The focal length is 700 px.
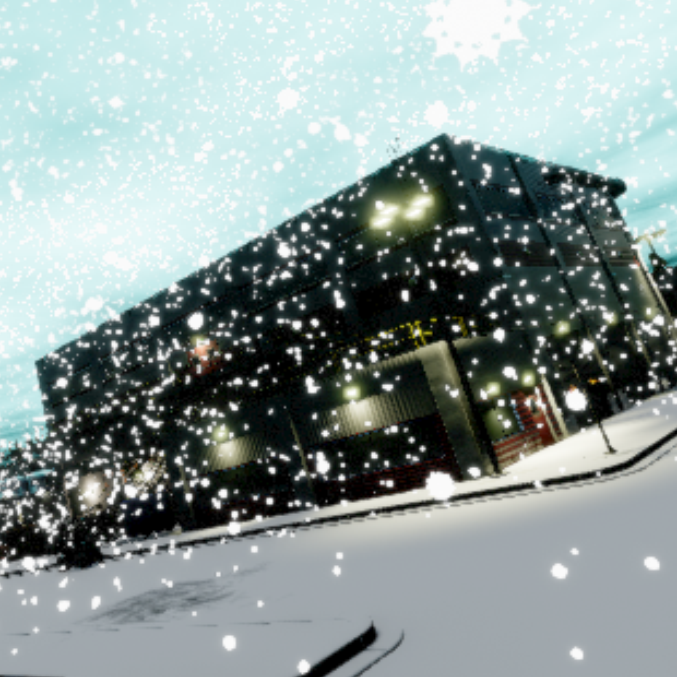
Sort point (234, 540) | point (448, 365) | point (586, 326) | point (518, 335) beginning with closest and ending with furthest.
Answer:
point (448, 365), point (234, 540), point (518, 335), point (586, 326)

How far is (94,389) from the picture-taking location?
53.7 meters

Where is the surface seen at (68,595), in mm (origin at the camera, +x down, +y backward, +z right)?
(9416, -26220, -10121)

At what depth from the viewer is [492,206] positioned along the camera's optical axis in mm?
37741

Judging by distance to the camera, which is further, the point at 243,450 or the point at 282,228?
the point at 282,228

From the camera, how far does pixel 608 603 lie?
11.2 m

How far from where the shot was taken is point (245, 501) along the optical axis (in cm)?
3428

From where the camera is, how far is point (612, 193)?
5461cm

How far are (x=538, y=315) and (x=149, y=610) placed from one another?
2420 cm

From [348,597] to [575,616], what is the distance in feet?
17.8

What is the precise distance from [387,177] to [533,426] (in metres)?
14.2

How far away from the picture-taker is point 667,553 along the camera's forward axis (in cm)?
1301

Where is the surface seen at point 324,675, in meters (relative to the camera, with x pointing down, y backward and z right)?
(4.50, -10.54, -0.33)

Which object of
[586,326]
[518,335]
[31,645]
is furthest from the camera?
[586,326]

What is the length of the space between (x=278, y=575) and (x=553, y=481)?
27.7 feet

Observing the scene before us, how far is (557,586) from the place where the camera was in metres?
12.6

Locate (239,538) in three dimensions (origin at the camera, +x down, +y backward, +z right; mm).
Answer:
(7886, -29611, -4260)

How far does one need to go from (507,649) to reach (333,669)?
2.34 metres

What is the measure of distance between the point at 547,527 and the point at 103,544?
34.9 metres

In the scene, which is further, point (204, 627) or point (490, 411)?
point (490, 411)

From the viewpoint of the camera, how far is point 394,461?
29.7 metres

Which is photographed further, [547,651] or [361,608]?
[361,608]

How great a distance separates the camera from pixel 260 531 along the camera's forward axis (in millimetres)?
29221
